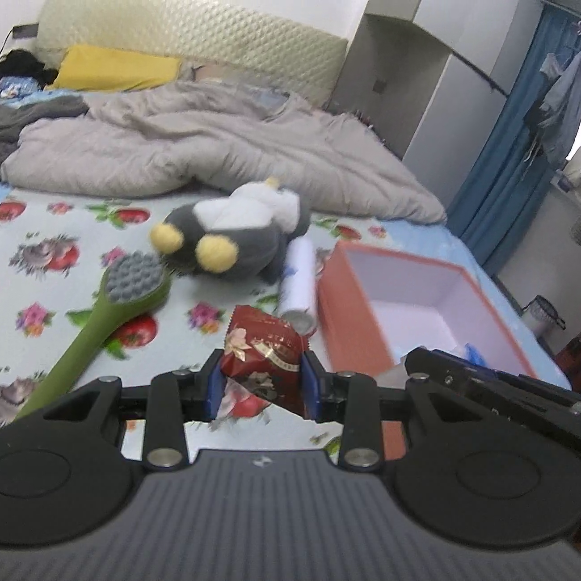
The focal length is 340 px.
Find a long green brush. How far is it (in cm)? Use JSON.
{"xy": [100, 326], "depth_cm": 38.8}
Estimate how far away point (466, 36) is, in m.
1.31
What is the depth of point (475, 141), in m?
1.95
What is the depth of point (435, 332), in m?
0.60
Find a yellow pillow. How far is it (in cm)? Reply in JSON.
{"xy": [113, 67], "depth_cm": 129.8}
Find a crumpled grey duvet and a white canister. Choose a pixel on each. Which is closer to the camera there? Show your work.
Crumpled grey duvet: pixel (198, 139), depth: about 70.0 cm
White canister: pixel (299, 282), depth: about 52.6 cm
Depths: 52.6 < 70.0
Closer to the camera: white canister
